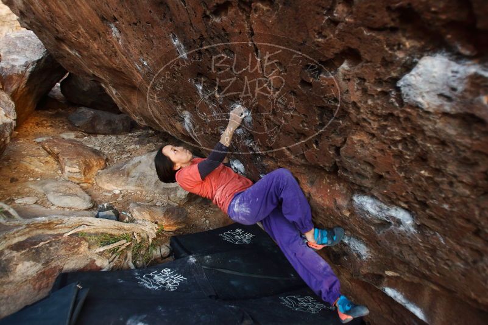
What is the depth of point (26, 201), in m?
3.162
